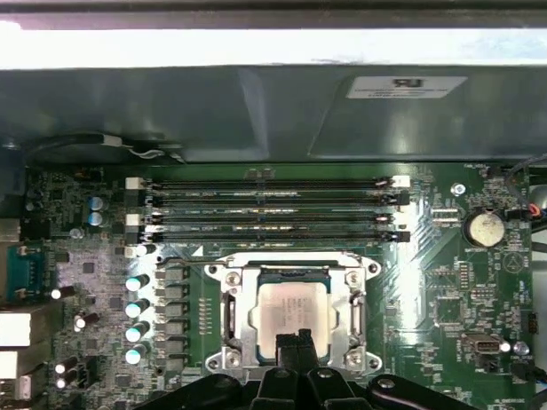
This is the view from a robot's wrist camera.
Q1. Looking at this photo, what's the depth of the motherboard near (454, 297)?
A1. 8.1 in.

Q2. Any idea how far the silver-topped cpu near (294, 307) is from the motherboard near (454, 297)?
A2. 3.8 in.

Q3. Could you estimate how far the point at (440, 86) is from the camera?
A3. 4.0 in.

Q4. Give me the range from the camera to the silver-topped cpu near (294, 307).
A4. 7.8 in.

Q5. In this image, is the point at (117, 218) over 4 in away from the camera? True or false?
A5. True.

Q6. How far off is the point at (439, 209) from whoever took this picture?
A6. 8.2 in.

